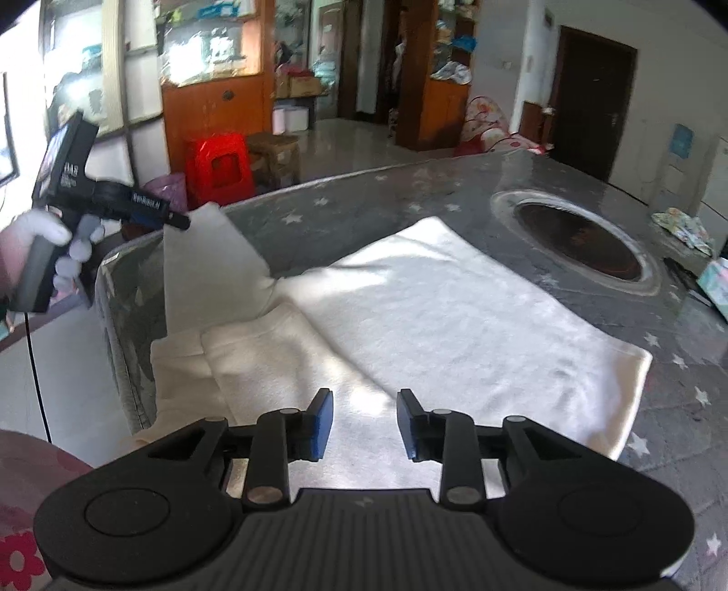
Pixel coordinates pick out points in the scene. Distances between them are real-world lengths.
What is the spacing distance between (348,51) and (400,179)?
473.4cm

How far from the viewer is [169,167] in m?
1.576

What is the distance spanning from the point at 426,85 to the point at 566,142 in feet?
6.885

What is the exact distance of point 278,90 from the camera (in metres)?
3.196

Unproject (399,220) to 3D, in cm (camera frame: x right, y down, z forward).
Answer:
(4.4, -11.4, 40.1)

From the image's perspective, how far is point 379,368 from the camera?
22.2cm

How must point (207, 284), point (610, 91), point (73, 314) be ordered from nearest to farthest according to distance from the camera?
1. point (207, 284)
2. point (73, 314)
3. point (610, 91)

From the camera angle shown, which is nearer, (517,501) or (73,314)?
(517,501)

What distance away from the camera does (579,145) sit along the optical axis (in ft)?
10.759

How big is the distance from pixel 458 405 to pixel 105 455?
3.515 feet

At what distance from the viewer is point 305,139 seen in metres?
3.352

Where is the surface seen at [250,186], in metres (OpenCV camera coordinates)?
(-0.650, -0.732, 1.765)

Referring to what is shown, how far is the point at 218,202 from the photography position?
1670 millimetres

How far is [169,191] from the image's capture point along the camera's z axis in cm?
140.8

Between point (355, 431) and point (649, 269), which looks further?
point (649, 269)

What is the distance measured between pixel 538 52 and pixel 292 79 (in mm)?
2925

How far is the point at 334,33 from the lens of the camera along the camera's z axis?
3583 mm

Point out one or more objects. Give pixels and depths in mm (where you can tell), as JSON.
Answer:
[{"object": "crumpled cloth", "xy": [677, 227]}, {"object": "cream garment", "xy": [454, 318], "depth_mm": 264}, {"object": "grey star-patterned table", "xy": [364, 196], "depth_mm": 456}]
